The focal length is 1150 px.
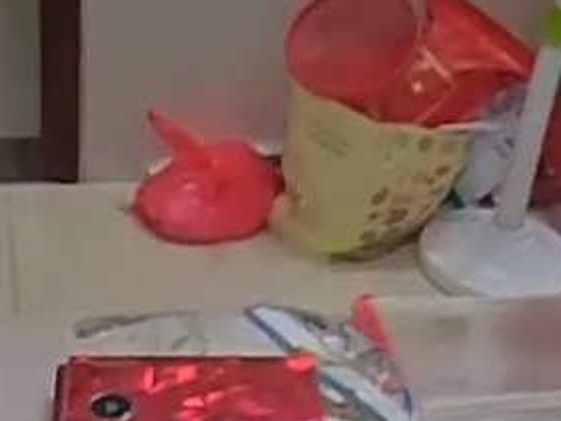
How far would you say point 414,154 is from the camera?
6.420ft

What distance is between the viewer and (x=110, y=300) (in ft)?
7.31

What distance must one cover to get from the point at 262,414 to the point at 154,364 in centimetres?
5.4

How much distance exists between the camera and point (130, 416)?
1.470ft

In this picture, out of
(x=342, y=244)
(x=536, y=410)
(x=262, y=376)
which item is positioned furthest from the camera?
(x=342, y=244)

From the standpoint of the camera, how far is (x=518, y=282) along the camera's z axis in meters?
2.01

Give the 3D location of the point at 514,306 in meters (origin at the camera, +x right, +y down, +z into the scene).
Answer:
(0.366, 0.150, 1.788)

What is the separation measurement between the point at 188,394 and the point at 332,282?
1671 millimetres

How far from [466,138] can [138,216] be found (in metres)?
0.60

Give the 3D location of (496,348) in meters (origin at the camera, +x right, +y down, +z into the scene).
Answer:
(0.320, 0.204, 1.695)

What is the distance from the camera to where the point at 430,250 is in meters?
1.97

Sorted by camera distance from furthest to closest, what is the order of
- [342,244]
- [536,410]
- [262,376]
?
[342,244] > [536,410] > [262,376]

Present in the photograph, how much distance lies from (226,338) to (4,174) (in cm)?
166.2

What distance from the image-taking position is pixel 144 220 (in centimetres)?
206.3

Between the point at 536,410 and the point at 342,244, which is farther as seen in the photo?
the point at 342,244

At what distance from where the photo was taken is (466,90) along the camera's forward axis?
6.864ft

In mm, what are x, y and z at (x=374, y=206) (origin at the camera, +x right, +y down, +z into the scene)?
(158, -7, 1930)

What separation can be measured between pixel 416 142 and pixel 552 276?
1.134 ft

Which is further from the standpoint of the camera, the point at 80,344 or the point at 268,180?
the point at 268,180

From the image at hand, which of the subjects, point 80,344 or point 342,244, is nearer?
point 80,344

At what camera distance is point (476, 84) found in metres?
2.10

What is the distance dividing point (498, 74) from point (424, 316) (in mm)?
592

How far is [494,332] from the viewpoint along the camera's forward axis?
1.73 m
